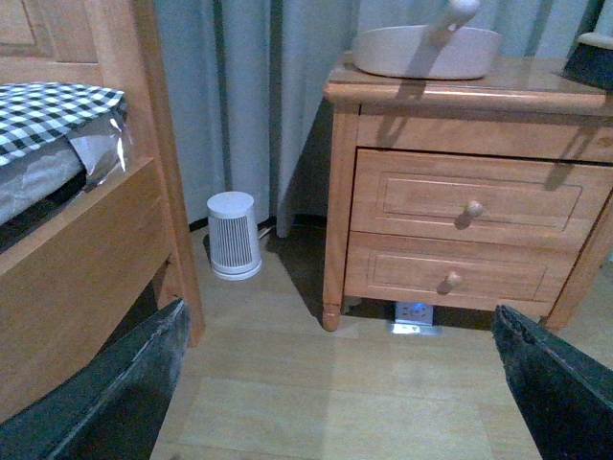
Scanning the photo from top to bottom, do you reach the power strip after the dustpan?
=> Yes
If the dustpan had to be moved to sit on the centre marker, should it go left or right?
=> Left
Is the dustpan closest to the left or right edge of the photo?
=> Right
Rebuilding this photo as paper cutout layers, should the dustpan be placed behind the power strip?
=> No
